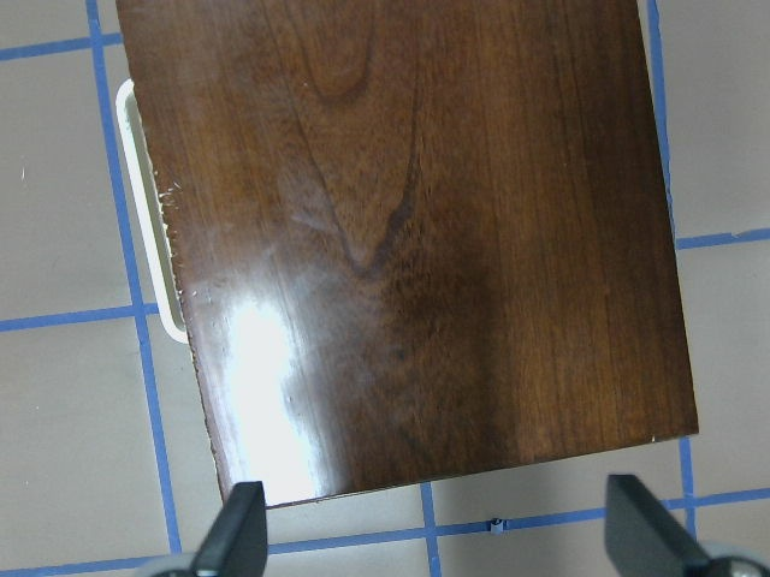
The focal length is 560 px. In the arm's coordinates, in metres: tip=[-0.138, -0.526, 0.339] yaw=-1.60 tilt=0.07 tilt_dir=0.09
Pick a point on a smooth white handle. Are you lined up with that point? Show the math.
Smooth white handle: pixel (166, 295)
Spot straight below the gripper: (416, 387)
Gap right in the picture ≈ -0.168 m
Gap up in the picture ≈ 0.050 m
Picture right, in the arm's axes = (cos(yaw), sin(yaw)) = (cos(-1.60), sin(-1.60)) = (-0.029, -1.000)
Picture up, in the arm's axes = (-sin(yaw), cos(yaw)) = (1.000, -0.029)
Move = gap right × picture right + gap up × picture up = -0.168 × (-0.029, -1.000) + 0.050 × (1.000, -0.029) = (0.055, 0.167) m
New position = tip + move = (-0.138, -0.526) + (0.055, 0.167) = (-0.083, -0.359) m
Distance to move = √(0.055² + 0.167²) = 0.176 m
Lined up (within 0.02 m)? 0.176 ≥ 0.02, so no
